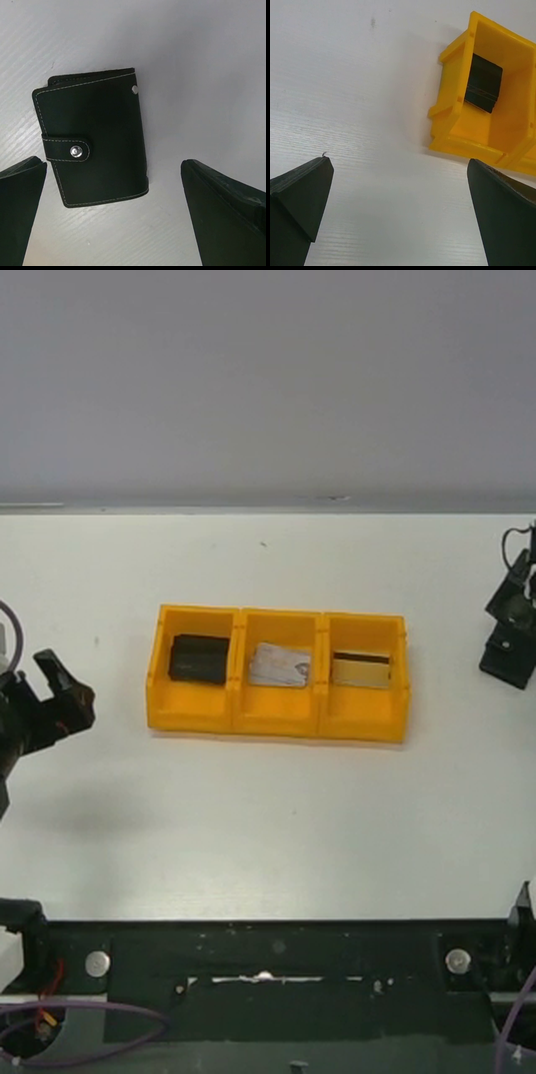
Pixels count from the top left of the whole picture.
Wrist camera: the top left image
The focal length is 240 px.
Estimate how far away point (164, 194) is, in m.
0.226
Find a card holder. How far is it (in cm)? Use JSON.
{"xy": [91, 133], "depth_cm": 19.3}
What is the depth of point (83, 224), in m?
0.233
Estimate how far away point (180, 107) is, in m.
0.205
